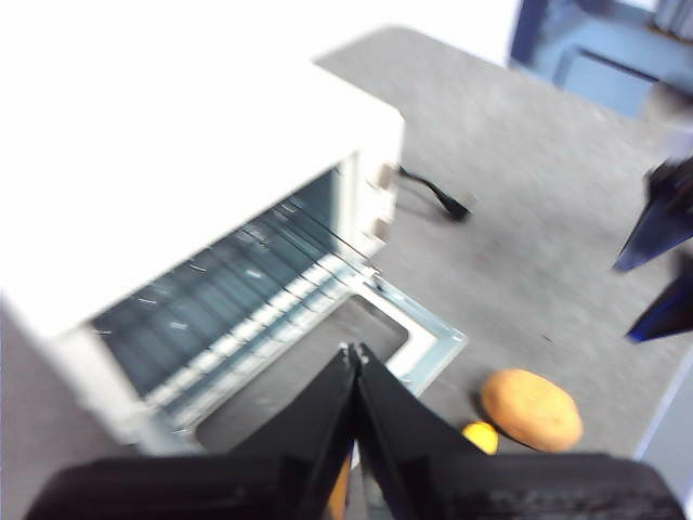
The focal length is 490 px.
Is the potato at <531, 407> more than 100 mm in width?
No

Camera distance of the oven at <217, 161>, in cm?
43.0 cm

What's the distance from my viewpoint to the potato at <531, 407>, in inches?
17.8 in

